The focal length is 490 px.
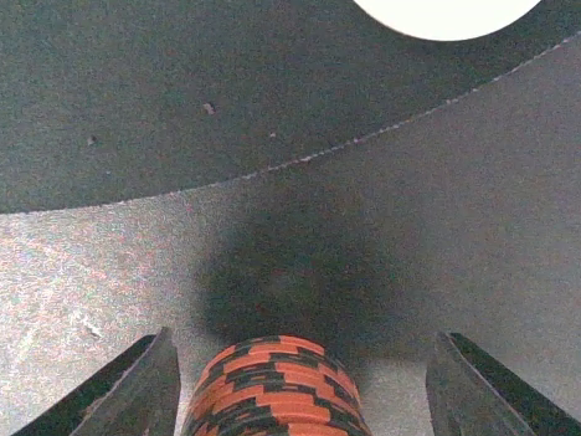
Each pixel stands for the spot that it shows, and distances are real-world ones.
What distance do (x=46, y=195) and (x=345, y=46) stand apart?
0.07 metres

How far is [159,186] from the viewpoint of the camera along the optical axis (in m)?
0.10

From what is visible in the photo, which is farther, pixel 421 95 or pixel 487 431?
pixel 421 95

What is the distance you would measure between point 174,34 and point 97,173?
0.03m

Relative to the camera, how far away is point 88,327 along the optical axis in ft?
0.36

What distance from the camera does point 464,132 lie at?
9.9cm

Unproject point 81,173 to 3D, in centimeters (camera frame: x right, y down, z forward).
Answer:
(-4.2, -0.9, 9.7)

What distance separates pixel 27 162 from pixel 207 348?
0.06 metres

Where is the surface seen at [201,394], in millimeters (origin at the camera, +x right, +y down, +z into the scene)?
(-18, 36, 100)

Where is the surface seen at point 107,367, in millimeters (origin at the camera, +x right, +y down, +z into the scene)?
(-29, 23, 77)

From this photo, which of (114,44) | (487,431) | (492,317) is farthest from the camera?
(492,317)

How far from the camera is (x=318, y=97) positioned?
94mm

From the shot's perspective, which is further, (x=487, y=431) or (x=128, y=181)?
(x=128, y=181)

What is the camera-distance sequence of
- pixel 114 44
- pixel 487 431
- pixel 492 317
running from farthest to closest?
pixel 492 317 > pixel 114 44 > pixel 487 431

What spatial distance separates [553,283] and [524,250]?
11 millimetres

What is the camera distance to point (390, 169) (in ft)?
0.33

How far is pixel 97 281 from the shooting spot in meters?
0.11

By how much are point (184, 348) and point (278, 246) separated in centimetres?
3.2

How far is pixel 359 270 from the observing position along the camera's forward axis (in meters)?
0.11

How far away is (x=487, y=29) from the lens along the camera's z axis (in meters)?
0.09

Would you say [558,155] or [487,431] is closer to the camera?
[487,431]

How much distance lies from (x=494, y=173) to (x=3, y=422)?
0.12 m

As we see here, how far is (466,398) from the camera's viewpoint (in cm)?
7.7
